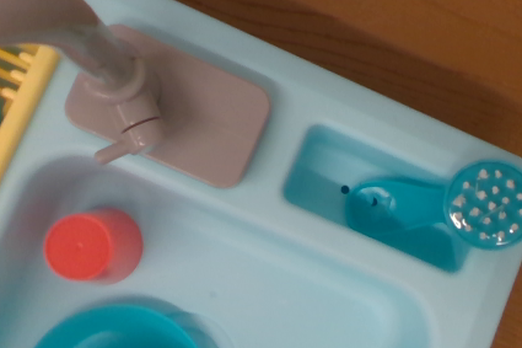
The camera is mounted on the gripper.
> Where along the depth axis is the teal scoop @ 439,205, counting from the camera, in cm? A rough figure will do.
36 centimeters.
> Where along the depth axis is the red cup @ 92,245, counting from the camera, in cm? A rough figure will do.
35 centimeters.
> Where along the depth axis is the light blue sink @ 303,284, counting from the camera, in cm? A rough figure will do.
41 centimeters.
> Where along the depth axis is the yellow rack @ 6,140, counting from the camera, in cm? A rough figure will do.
34 centimeters.
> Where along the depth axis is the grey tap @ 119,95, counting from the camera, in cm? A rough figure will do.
29 centimeters.
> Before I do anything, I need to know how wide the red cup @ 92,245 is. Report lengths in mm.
31 millimeters.
